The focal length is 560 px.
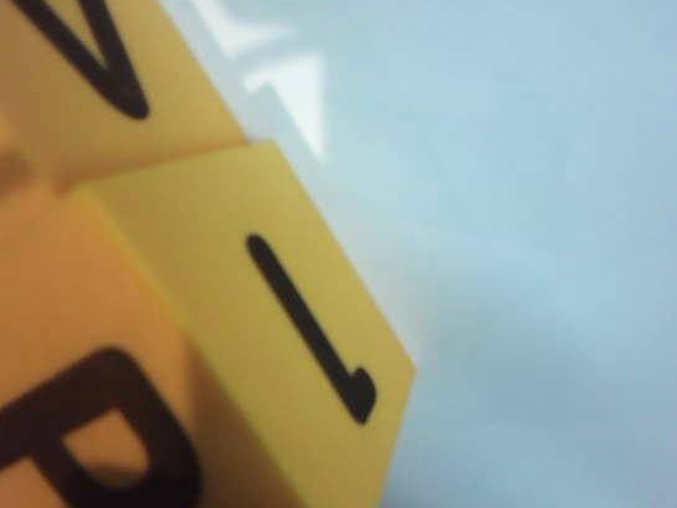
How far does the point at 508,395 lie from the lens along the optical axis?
0.11 meters

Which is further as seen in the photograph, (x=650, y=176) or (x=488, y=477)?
(x=488, y=477)

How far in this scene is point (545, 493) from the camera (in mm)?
110

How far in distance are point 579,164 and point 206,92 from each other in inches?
2.52

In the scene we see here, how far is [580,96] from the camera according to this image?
0.09 m

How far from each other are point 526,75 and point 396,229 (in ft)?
0.11

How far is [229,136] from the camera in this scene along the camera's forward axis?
9.8 cm

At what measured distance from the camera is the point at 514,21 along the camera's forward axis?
8.9 cm

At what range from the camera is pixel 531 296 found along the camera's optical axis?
0.327 feet

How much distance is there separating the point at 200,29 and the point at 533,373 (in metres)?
0.09

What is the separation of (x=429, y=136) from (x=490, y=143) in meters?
0.01

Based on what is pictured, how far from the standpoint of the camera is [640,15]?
0.08 meters

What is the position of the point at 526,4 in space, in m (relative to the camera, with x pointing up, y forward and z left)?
(0.039, 0.088, -0.029)

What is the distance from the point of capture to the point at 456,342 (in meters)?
0.11

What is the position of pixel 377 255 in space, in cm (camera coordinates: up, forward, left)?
(0.0, 10.5, -0.7)

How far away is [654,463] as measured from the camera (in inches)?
4.02

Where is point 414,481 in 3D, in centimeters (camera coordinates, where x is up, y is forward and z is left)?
(-4.8, 11.7, -1.6)

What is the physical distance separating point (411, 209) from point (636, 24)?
4.5cm
